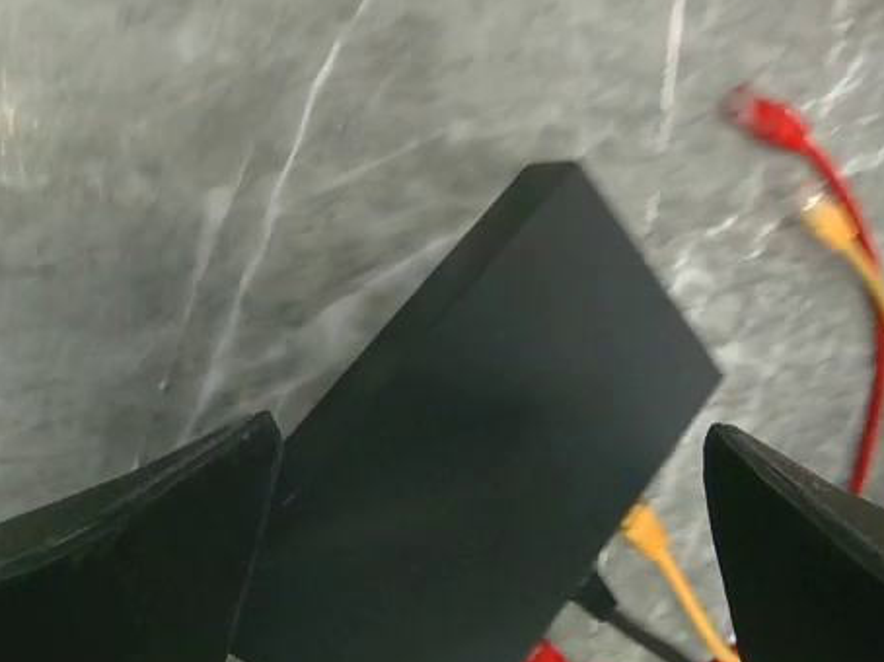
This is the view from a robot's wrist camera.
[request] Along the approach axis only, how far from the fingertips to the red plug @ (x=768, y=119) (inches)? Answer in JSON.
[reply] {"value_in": 6}
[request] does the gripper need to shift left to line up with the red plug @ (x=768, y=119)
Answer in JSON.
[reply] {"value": false}
